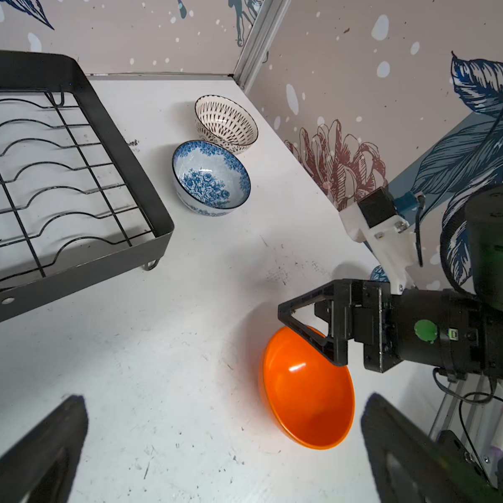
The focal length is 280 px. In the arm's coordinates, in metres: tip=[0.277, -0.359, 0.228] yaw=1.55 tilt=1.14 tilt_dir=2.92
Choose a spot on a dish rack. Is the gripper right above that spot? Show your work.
Dish rack: pixel (127, 174)
Where the gripper would land: (126, 446)
Gap right in the image: about -0.054 m
Gap up in the image: about 0.268 m
Image right, in the arm's axes = (cos(yaw), sin(yaw)) = (cos(1.55), sin(1.55)) = (0.021, 1.000)
Image up, in the arm's axes = (-sin(yaw), cos(yaw)) = (-1.000, 0.021)
Move = gap right * image right + gap up * image up = -0.054 * (0.021, 1.000) + 0.268 * (-1.000, 0.021) = (-0.269, -0.048) m
Target = tip + move = (0.277, -0.359) + (-0.269, -0.048) = (0.008, -0.407) m
Length of the move = sqrt((-0.269)^2 + (-0.048)^2) = 0.273 m
Lined up (within 0.02 m)? 0.273 >= 0.02, so no
